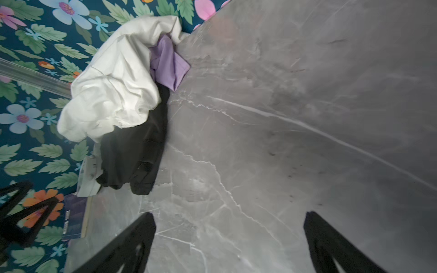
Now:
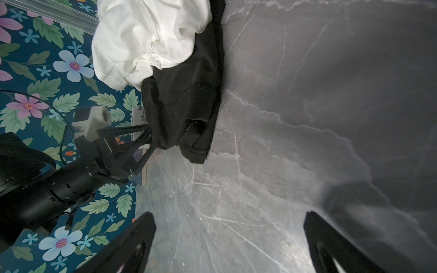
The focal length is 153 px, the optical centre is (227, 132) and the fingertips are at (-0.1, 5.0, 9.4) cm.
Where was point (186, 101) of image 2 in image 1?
[139, 150]
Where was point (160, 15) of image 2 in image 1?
[126, 97]
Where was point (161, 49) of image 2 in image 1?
[123, 115]
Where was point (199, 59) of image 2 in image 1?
[150, 125]
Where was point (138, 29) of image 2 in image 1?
[107, 103]
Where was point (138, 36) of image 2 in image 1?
[107, 107]
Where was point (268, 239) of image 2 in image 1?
[185, 230]
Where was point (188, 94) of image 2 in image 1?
[141, 145]
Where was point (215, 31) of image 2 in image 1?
[161, 109]
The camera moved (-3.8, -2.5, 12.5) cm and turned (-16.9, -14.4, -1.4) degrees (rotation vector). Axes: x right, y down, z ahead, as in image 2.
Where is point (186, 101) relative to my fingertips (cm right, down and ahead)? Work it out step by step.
Same point in image 1: (139, 150)
Lens distortion: small
With the camera's turn undone = (139, 150) rotated by (16.9, 14.4, 1.4) degrees = (184, 103)
Shift in x = 184 − 186 = -2 px, too small to triangulate
Depth ≈ 16.7 cm
Right of the camera ≈ -4.5 cm
Down from the camera ≈ -3.2 cm
From the fingertips = (right, down, depth) − fingertips = (-4.5, -3.2, 16.7) − (-0.1, 5.0, 9.4) = (-4.4, -8.2, 7.3) cm
Would the fingertips close on that exact spot? no
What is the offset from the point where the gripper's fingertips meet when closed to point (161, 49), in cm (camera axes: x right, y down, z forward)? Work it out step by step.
Same point in image 1: (123, 115)
Lens distortion: small, but non-square pixels can throw off triangulation
Depth ≈ 21.5 cm
Right of the camera ≈ -9.5 cm
Down from the camera ≈ -11.0 cm
From the fingertips = (right, down, depth) − fingertips = (-9.5, -11.0, 21.5) − (-0.1, 5.0, 9.4) = (-9.4, -16.0, 12.1) cm
Would the fingertips close on that exact spot? no
